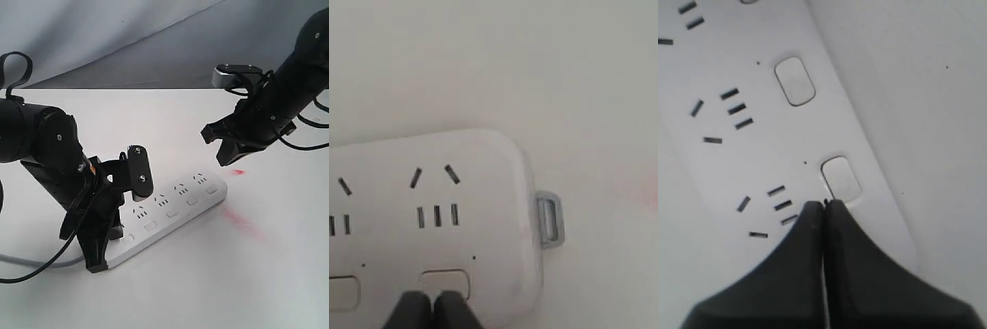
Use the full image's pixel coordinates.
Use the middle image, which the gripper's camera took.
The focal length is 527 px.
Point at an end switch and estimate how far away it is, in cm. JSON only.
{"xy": [452, 280], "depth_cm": 18.5}
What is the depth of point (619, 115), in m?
0.185
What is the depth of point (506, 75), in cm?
19.6
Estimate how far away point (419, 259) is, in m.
0.188
